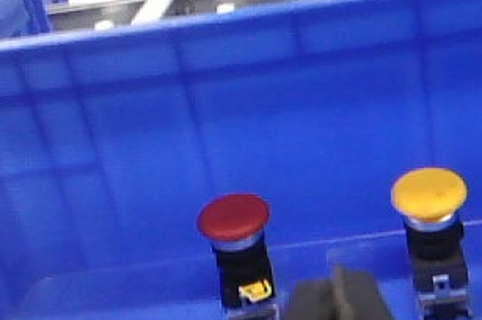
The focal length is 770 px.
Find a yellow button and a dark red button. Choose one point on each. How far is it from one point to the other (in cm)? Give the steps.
Yellow button: pixel (426, 195), depth ~ 39.4 cm
Dark red button: pixel (237, 215), depth ~ 41.3 cm
Offset in the image plane ~ 9.9 cm
Depth offset = 41.3 - 39.4 = 1.9 cm
Total distance = sqrt(offset in the image plane**2 + depth offset**2) = sqrt(9.9**2 + 1.9**2) = 10.1 cm
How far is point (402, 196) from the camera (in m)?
0.396
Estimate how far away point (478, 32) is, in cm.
44.3
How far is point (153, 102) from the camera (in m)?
0.462
